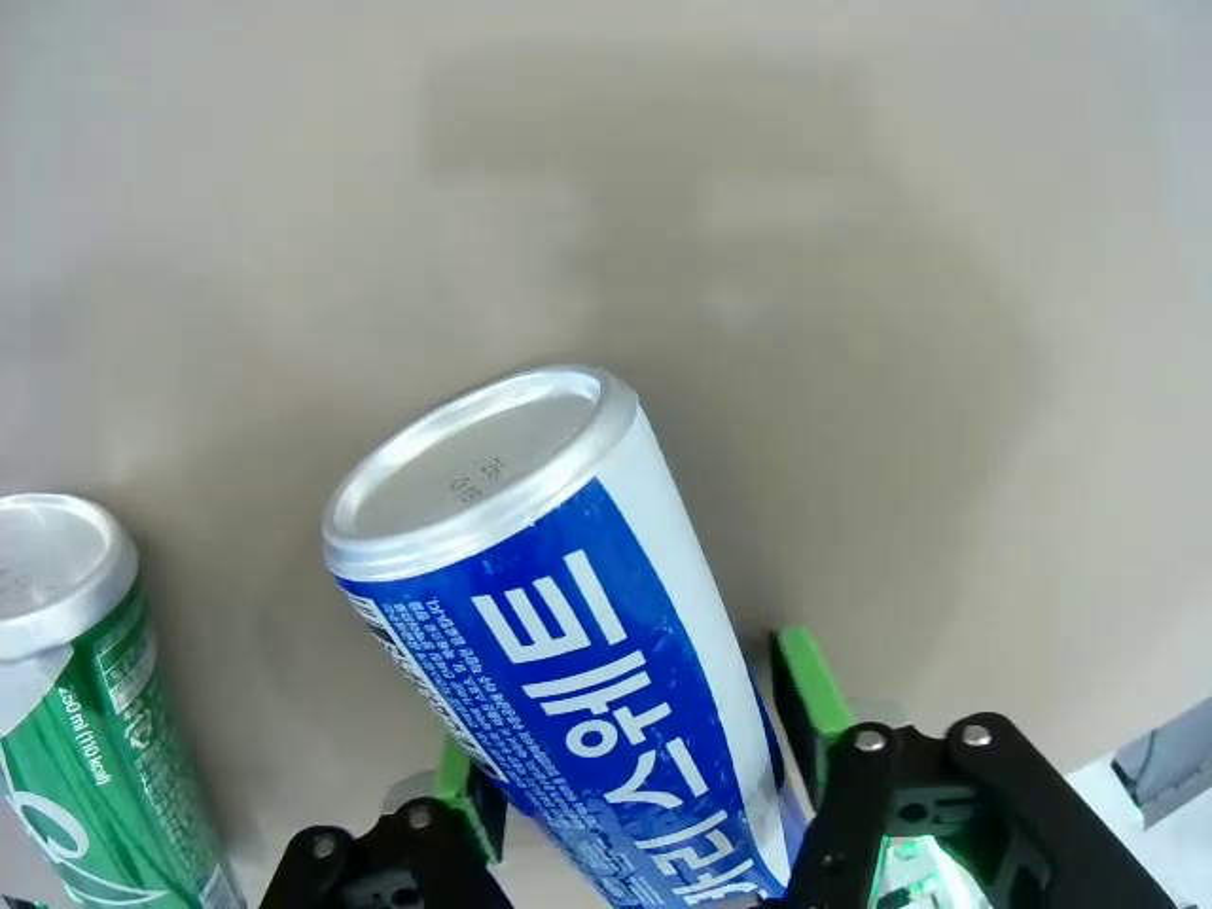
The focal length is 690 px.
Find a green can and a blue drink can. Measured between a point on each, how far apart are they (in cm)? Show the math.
Green can: pixel (95, 739), depth ≈ 9.8 cm
Blue drink can: pixel (588, 661), depth ≈ 8.6 cm
Gap across the image ≈ 9.9 cm
Depth gap = 9.8 − 8.6 = 1.2 cm
Total distance = √(gap across the image² + depth gap²) = √(9.9² + 1.2²) = 10.0 cm
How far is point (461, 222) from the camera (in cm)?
10.8
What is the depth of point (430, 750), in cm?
15.9
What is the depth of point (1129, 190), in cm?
11.5
